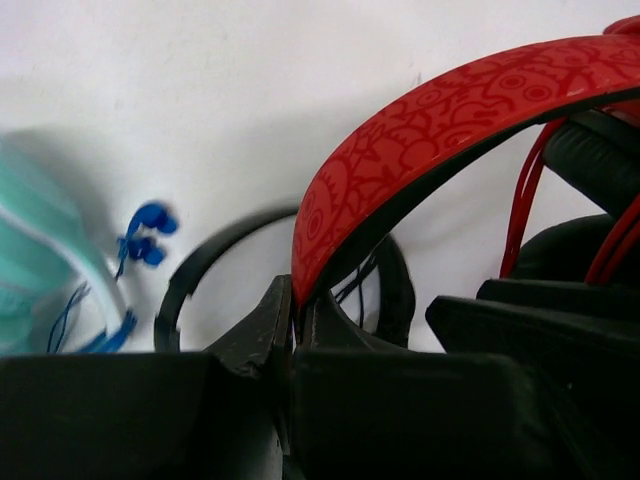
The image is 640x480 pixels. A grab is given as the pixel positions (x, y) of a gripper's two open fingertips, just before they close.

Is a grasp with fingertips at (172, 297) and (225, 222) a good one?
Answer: No

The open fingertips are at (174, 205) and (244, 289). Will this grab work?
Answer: Yes

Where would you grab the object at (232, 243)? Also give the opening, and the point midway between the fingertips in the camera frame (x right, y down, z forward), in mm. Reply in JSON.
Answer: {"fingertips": [[186, 225], [231, 270]], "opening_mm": 35, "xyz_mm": [-62, 2, 219]}

